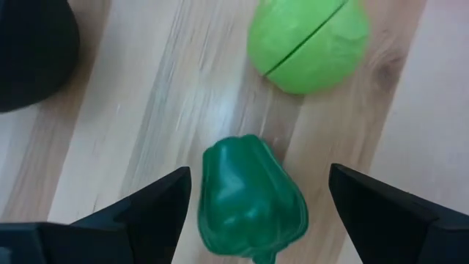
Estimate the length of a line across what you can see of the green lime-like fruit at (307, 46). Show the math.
Physical size ~ 5.1 cm
Opposite edges: (248, 46), (365, 46)
Size in the image = 365 - 248 = 117 px
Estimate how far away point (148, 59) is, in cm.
14.4
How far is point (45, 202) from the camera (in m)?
0.153
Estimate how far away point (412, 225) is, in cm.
6.0
